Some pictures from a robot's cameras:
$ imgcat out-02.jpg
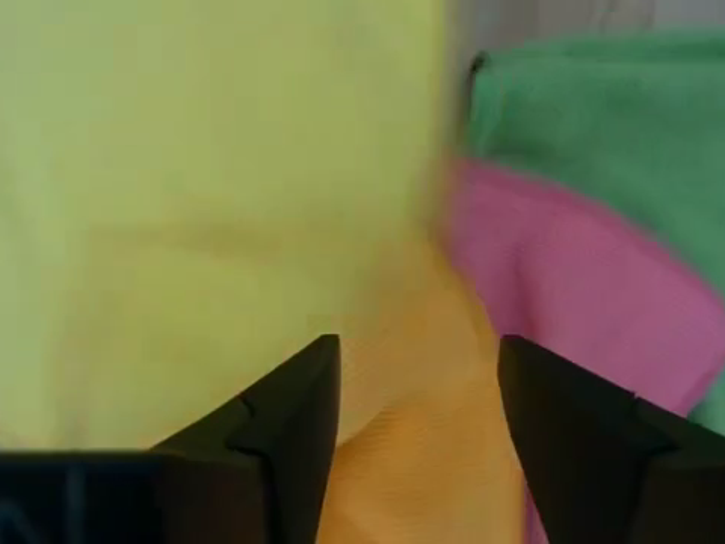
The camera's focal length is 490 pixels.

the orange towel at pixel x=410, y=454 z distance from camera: 16cm.
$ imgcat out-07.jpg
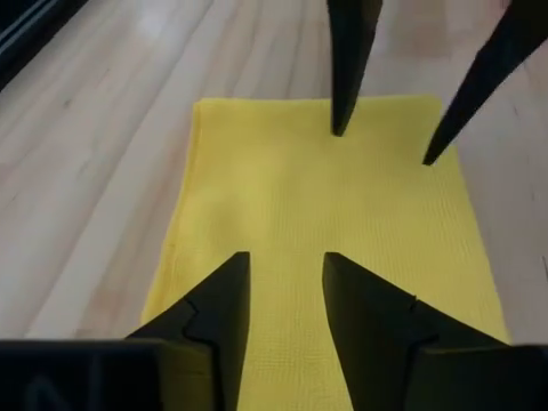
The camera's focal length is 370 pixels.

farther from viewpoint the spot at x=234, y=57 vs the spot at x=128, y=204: The spot at x=234, y=57.
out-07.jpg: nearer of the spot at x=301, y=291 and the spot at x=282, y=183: The spot at x=301, y=291.
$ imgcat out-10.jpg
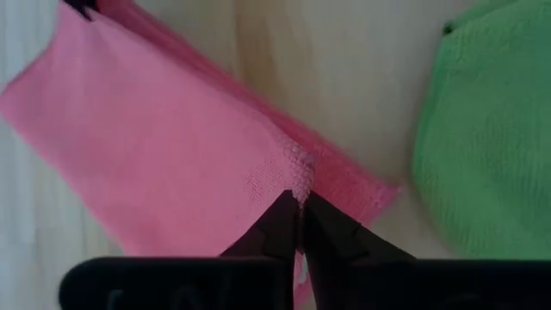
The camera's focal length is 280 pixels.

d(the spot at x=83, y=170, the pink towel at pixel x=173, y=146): 9cm.
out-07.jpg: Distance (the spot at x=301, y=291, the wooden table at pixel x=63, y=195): 15cm.
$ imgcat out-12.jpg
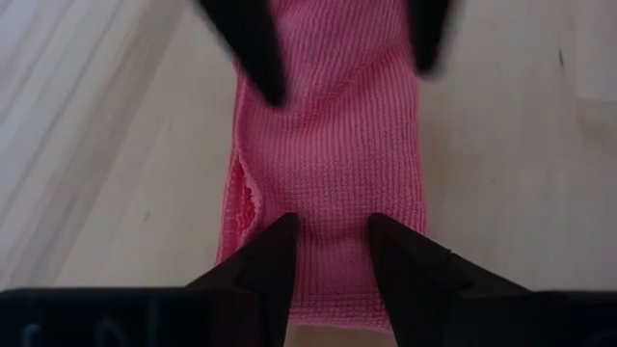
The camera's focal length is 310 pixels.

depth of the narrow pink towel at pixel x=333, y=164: 12cm.
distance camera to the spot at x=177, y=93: 16cm.
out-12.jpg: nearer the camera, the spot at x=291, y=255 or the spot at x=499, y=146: The spot at x=291, y=255.
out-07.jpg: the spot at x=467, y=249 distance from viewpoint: 18cm.
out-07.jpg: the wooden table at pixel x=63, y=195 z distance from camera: 21cm.
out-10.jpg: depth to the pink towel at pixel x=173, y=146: 20cm.
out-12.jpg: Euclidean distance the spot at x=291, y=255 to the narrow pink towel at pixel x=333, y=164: 4cm.
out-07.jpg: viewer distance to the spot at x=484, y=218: 19cm.
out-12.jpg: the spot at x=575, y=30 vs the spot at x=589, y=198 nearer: The spot at x=589, y=198.
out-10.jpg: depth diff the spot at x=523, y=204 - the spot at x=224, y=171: -6cm.
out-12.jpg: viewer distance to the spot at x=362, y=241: 11cm.
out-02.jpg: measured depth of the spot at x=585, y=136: 18cm.
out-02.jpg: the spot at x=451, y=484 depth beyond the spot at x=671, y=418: 9cm.
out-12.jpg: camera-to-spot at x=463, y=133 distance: 13cm.
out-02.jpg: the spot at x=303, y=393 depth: 8cm.
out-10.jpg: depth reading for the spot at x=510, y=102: 12cm.
